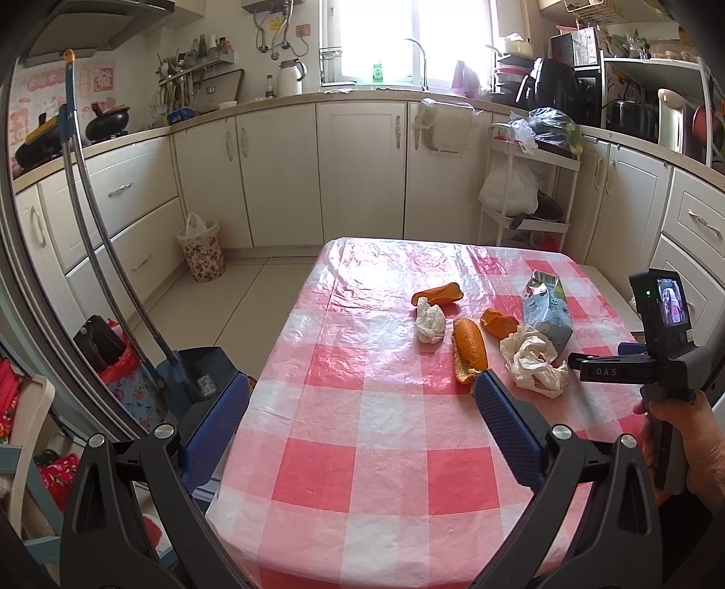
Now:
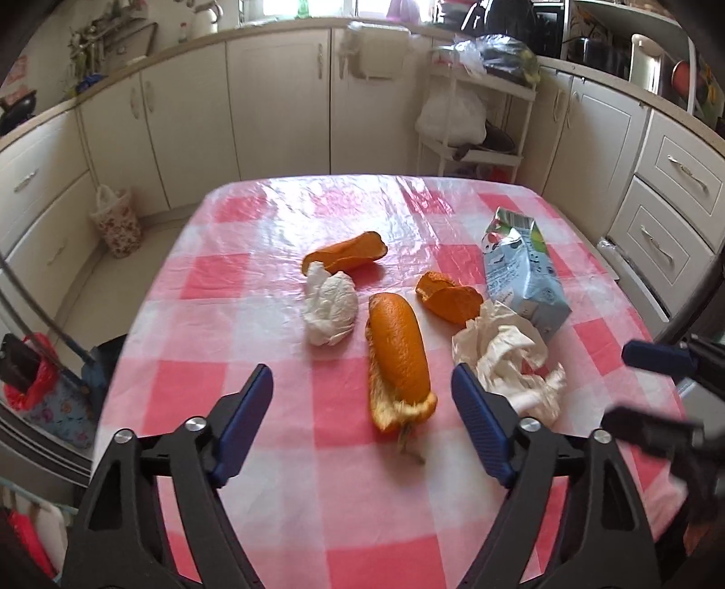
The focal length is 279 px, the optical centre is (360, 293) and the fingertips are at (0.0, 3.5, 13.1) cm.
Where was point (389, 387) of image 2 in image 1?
[465, 363]
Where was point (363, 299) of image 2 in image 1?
[448, 322]
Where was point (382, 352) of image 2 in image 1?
[461, 346]
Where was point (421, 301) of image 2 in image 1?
[483, 326]
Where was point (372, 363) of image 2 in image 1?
[455, 353]
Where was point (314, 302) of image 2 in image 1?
[423, 319]
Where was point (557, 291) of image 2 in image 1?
[564, 319]
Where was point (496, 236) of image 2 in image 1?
[532, 289]
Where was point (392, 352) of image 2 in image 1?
[468, 345]
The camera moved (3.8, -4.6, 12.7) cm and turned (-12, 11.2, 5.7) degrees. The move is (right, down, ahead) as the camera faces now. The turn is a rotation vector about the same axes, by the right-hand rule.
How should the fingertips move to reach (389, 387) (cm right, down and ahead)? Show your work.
In image 1: (465, 363)
Lens distortion: small
Without the rotation = (465, 363) rotated by (12, -11.2, -5.7) degrees = (407, 294)
Shift in y = 294 - 387 = -93 px
Pixels from centre = 294 - 293 = 1 px
Depth = (focal length · move down - pixels from centre · move ahead) / shift = (279 · (-4.6) - 1 · 12.7) / (-93) = (-1283.4 - 12.7) / (-93) = -1296.1 / (-93) = 13.9 cm
Right of the camera ≈ 1.5 cm
Down from the camera ≈ 4.9 cm
Offset = (right, down, depth) - fingertips = (1.5, 4.9, 13.9) - (0.0, 3.5, 13.1) = (1.5, 1.4, 0.8) cm
Is that point where the fingertips would close? maybe
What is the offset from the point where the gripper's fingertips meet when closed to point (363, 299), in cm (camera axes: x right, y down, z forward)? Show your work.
In image 1: (448, 322)
Lens distortion: small
Without the rotation = (448, 322) rotated by (12, -11.2, -5.7) degrees = (390, 257)
Shift in y = 257 - 299 = -42 px
Pixels from centre = 257 - 293 = -36 px
Depth = (focal length · move down - pixels from centre · move ahead) / shift = (279 · (-4.6) - (-36) · 12.7) / (-42) = (-1283.4 - (-457.2)) / (-42) = -826.2 / (-42) = 19.7 cm
Right of the camera = (x - centre x) · depth / focal length = (363 - 360) · 19.7 / 279 = 0.2 cm
Down from the camera = (y - centre y) · depth / focal length = (299 - 293) · 19.7 / 279 = 0.4 cm
Offset = (right, down, depth) - fingertips = (0.2, 0.4, 19.7) - (0.0, 3.5, 13.1) = (0.2, -3.1, 6.6) cm
Is that point where the fingertips would close? no
